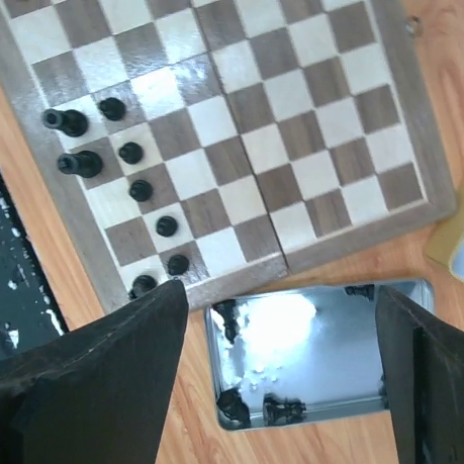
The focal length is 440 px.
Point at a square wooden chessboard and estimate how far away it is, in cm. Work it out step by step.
Position in the image: (278, 121)
Opposite edges: (40, 165), (415, 59)
Span in pixels = √((415 - 40)² + (165 - 59)²) = 390 px
True span ≈ 28.5 cm
Distance = focal length · true span / span in pixels = 440 · 28.5 / 390 = 32.2 cm
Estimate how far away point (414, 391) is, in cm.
11.2
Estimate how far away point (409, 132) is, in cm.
33.1
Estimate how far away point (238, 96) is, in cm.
31.3
